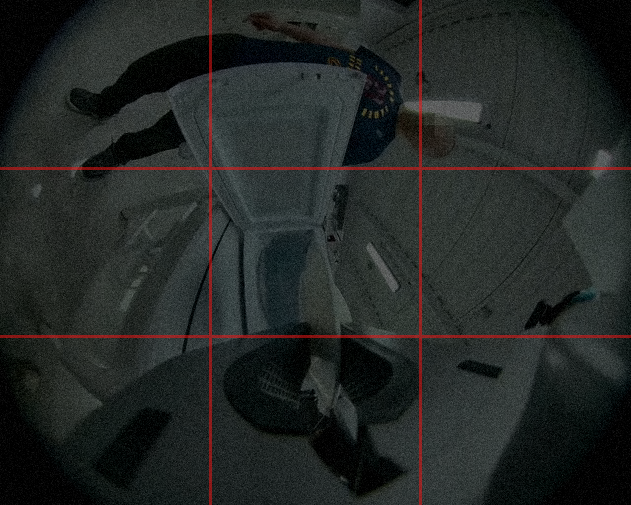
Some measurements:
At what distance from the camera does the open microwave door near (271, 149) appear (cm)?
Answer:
20.0 cm
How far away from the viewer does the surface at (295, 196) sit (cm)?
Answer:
31.9 cm
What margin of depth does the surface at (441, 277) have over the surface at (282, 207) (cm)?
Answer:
137.4 cm
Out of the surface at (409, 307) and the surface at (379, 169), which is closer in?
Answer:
The surface at (409, 307)
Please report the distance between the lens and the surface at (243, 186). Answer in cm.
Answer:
25.8 cm
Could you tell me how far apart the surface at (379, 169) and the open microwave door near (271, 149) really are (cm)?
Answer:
335.7 cm
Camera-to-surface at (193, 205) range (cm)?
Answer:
56.0 cm
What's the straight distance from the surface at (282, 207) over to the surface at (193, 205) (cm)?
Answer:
54.4 cm
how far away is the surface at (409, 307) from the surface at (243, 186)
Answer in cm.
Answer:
298.7 cm
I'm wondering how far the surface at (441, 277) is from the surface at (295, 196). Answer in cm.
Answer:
232.9 cm
